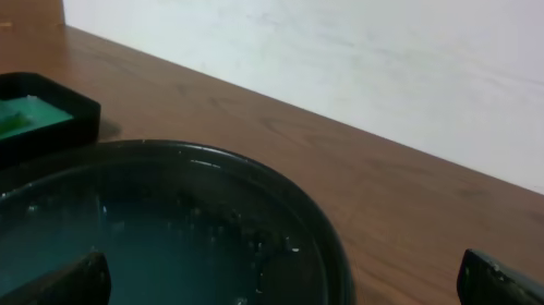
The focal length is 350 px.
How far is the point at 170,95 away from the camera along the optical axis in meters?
0.645

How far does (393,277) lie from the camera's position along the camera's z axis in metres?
0.335

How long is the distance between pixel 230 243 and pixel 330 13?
0.423m

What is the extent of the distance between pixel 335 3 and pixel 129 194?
0.430m

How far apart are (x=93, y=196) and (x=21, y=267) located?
9.8 centimetres

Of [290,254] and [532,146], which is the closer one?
[290,254]

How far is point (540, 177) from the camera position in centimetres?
50.6

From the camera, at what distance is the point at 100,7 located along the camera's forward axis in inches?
34.20

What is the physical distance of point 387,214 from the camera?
42.4 cm

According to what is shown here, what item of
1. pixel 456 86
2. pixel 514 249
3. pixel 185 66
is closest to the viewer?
pixel 514 249

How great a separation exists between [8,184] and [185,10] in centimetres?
50.8

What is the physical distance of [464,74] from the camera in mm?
511

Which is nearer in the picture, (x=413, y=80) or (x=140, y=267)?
(x=140, y=267)

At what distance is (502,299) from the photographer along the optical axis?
0.250 ft

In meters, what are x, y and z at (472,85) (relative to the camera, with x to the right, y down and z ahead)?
(0.294, -0.098, 0.511)

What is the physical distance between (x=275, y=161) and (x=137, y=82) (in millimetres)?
349

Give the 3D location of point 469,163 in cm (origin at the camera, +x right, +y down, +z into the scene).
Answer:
(31.2, 1.8, 55.2)

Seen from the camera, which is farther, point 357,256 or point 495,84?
point 495,84

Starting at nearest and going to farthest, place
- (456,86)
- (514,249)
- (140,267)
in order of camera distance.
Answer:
(140,267), (514,249), (456,86)

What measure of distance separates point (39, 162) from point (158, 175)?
12.7 centimetres

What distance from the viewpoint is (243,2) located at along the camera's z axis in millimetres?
659

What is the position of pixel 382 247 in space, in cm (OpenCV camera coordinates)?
(11.6, 10.0, 37.0)

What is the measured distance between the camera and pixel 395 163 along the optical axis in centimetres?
53.4
